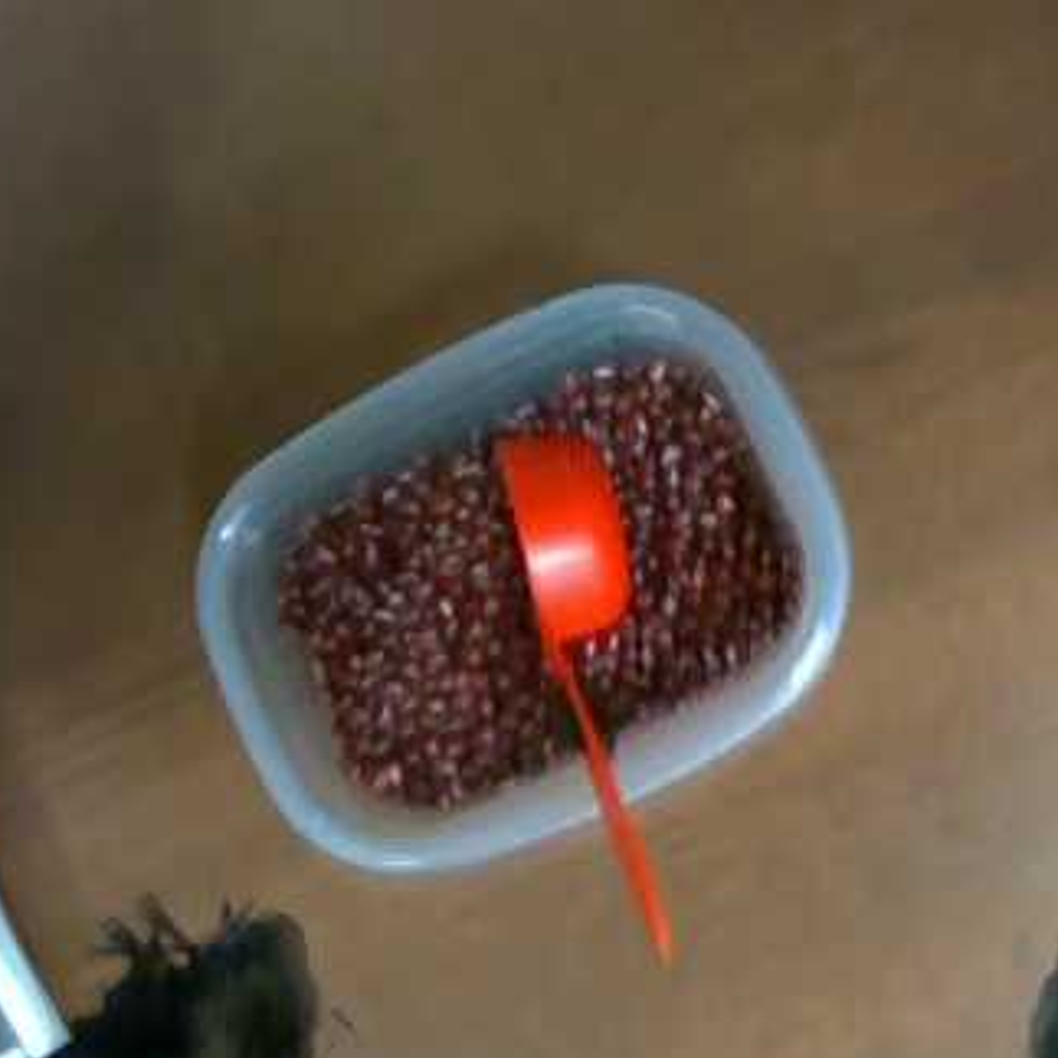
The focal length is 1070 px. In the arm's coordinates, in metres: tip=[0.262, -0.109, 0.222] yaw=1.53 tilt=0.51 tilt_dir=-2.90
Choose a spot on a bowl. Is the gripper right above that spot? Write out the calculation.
Bowl: pixel (496, 371)
Where the gripper would land: (805, 746)
Gap right in the picture ≈ -0.075 m
Gap up in the picture ≈ 0.099 m
Picture right, in the arm's axes = (cos(yaw), sin(yaw)) = (cos(1.53), sin(1.53)) = (0.041, 0.999)
Picture up, in the arm's axes = (-sin(yaw), cos(yaw)) = (-0.999, 0.041)
Move = gap right × picture right + gap up × picture up = -0.075 × (0.041, 0.999) + 0.099 × (-0.999, 0.041) = (-0.102, -0.071) m
New position = tip + move = (0.262, -0.109) + (-0.102, -0.071) = (0.160, -0.180) m
Distance to move = √((-0.102)² + (-0.071)²) = 0.124 m
Lined up (within 0.02 m)? 0.124 ≥ 0.02, so no
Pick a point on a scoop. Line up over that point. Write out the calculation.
Scoop: pixel (555, 476)
Where the gripper would land: (805, 746)
Gap right in the picture ≈ -0.061 m
Gap up in the picture ≈ 0.074 m
Picture right, in the arm's axes = (cos(yaw), sin(yaw)) = (cos(1.53), sin(1.53)) = (0.041, 0.999)
Picture up, in the arm's axes = (-sin(yaw), cos(yaw)) = (-0.999, 0.041)
Move = gap right × picture right + gap up × picture up = -0.061 × (0.041, 0.999) + 0.074 × (-0.999, 0.041) = (-0.076, -0.058) m
New position = tip + move = (0.262, -0.109) + (-0.076, -0.058) = (0.186, -0.167) m
Distance to move = √((-0.076)² + (-0.058)²) = 0.096 m
Lined up already (within 0.02 m)? 0.096 ≥ 0.02, so no
